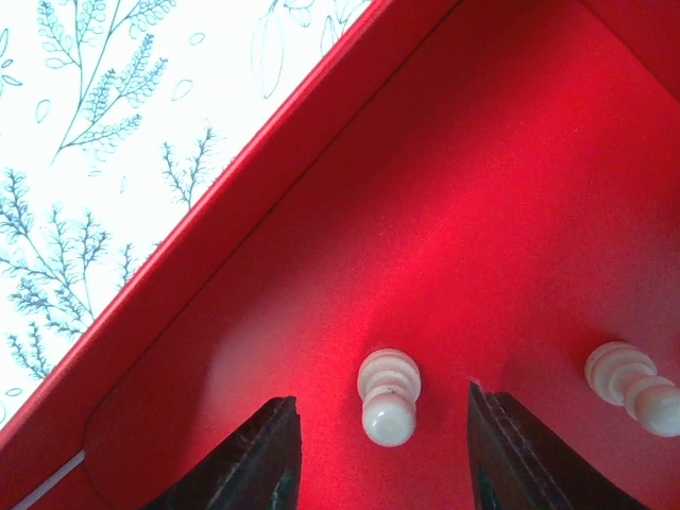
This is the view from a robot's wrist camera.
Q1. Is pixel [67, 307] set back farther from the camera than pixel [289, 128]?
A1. Yes.

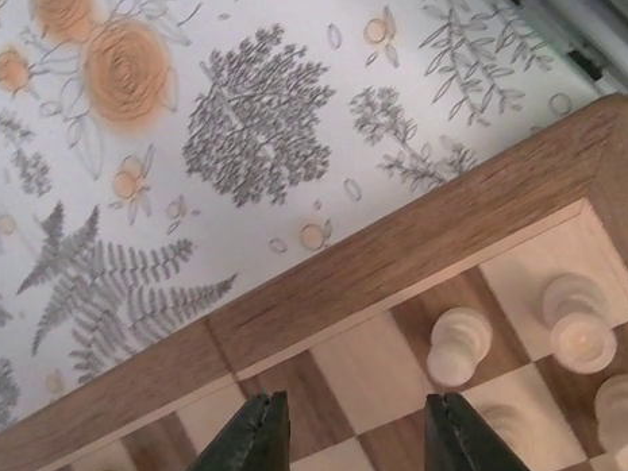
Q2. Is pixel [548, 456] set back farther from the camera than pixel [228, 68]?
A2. No.

